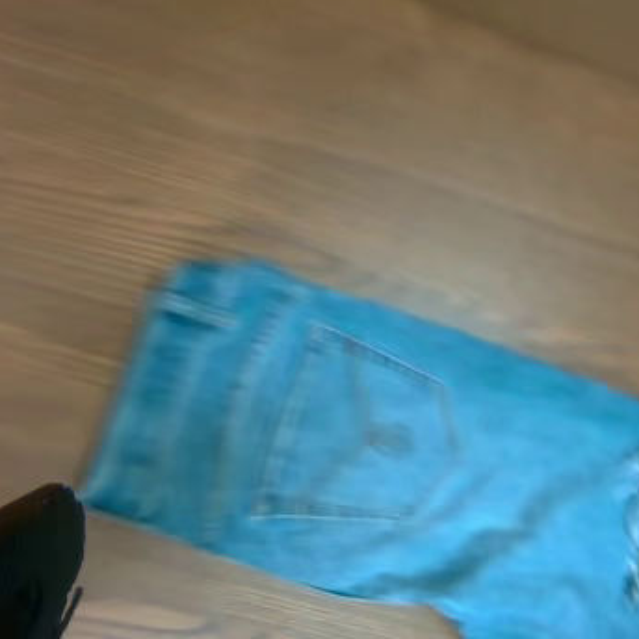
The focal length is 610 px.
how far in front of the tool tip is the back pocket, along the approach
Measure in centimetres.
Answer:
30.8
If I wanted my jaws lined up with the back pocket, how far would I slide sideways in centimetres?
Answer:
left by 0.7
